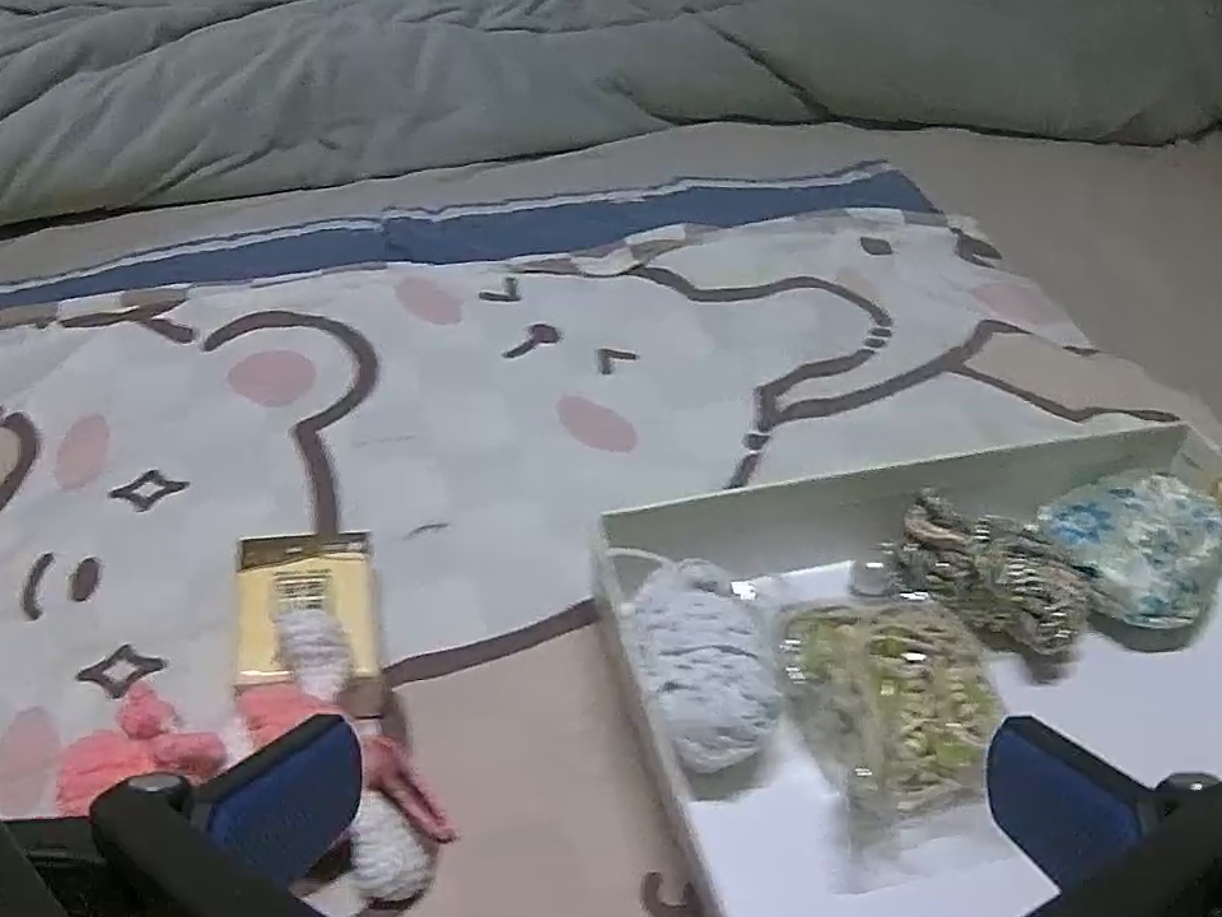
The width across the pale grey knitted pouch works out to 0.05 meters.
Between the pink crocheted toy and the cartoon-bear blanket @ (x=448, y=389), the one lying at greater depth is the cartoon-bear blanket.
